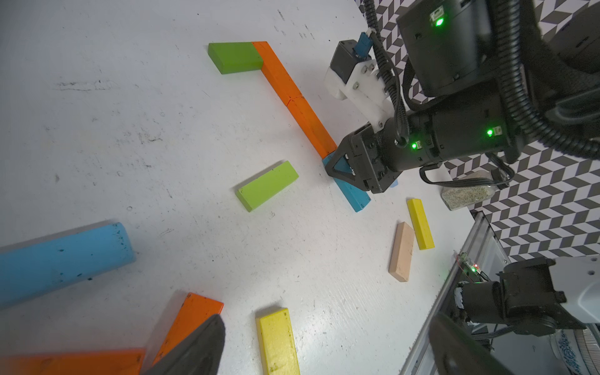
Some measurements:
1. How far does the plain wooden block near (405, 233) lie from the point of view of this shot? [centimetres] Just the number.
34.7
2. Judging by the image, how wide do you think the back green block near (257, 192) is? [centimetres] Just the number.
2.6
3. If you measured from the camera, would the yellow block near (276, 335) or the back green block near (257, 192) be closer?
yellow block
